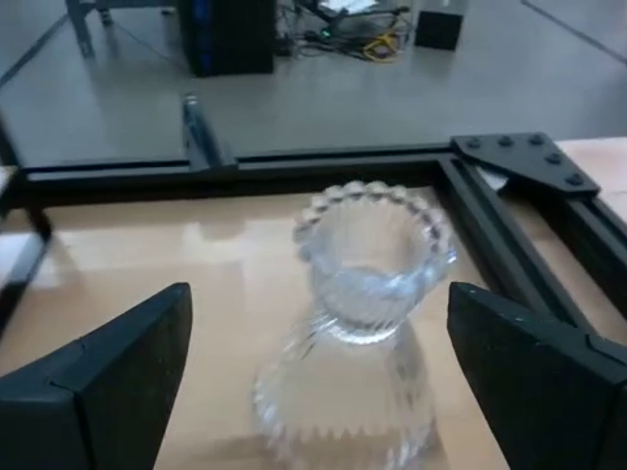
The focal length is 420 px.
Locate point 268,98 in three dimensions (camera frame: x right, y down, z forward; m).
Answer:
(-0.234, -0.700, 2.175)

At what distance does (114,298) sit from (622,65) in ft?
10.467

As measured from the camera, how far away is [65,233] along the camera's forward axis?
0.230 m

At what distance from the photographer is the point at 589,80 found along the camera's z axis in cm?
242.3

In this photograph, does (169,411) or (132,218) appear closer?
(169,411)

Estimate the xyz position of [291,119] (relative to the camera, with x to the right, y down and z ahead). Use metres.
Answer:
(-0.106, -0.552, 2.033)

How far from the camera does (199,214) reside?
244mm

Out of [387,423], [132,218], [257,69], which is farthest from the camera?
[257,69]

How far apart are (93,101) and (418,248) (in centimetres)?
243.1

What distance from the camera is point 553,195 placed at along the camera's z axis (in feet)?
0.812

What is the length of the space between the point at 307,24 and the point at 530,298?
295.3 centimetres

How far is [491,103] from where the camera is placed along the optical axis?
2185 millimetres

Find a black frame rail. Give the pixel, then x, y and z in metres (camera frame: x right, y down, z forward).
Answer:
[265,176], at (-0.028, -0.034, 0.251)

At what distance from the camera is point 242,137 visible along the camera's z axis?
1890 mm

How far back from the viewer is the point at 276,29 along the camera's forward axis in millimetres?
2254

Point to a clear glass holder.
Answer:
(363, 313)

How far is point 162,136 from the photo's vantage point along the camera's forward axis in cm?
189.0

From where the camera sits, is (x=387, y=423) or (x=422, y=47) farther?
(x=422, y=47)

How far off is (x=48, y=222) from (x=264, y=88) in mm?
2182
